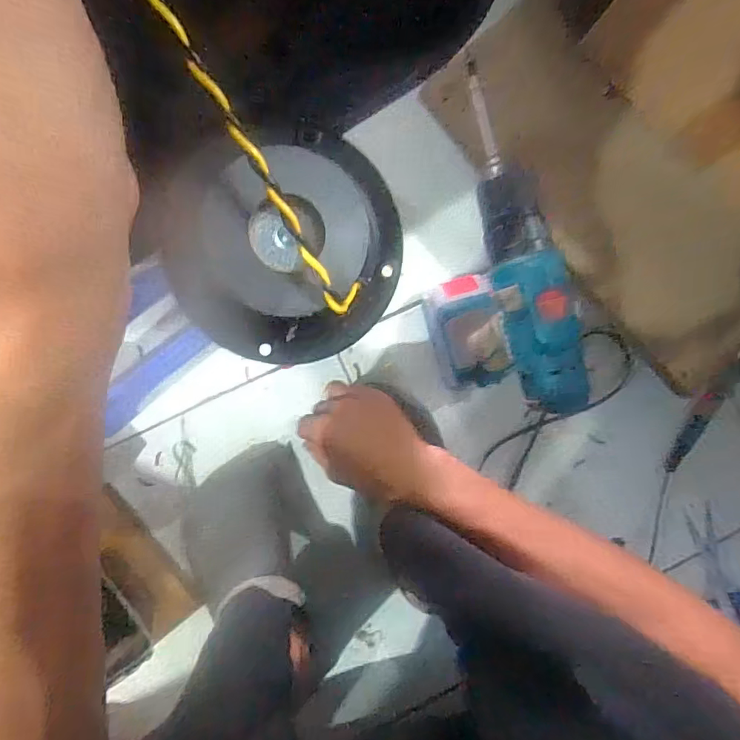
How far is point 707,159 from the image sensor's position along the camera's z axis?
455 millimetres

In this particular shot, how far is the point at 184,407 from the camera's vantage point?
1.707 ft

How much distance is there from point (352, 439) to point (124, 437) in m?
0.26

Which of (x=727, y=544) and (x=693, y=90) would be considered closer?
(x=693, y=90)

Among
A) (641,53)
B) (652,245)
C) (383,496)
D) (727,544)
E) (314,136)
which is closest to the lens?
(314,136)

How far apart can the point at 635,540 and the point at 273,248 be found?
55.0 centimetres

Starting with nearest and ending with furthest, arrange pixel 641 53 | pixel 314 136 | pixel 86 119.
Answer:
pixel 86 119 → pixel 314 136 → pixel 641 53

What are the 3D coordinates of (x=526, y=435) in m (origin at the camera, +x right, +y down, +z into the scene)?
(0.173, 0.072, 0.544)

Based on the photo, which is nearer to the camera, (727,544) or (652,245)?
(652,245)

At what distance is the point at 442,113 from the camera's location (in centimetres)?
46.4

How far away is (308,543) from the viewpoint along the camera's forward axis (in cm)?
52.6

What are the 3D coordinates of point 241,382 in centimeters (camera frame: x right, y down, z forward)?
(-13.7, 1.3, 52.5)

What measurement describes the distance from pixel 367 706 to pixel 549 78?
2.144ft

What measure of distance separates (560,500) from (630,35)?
45.3 cm

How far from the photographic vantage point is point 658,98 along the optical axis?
448 mm

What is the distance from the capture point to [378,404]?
41.2 centimetres

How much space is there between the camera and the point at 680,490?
54.9 centimetres

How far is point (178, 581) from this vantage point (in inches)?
19.99

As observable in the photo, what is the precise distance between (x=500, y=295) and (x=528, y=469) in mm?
269

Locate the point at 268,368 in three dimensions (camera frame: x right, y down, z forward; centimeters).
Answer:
(-10.8, -0.1, 52.2)

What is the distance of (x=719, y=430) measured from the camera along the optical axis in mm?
550

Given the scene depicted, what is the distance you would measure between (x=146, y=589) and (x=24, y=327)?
0.49 meters

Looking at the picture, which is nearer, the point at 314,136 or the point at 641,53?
the point at 314,136
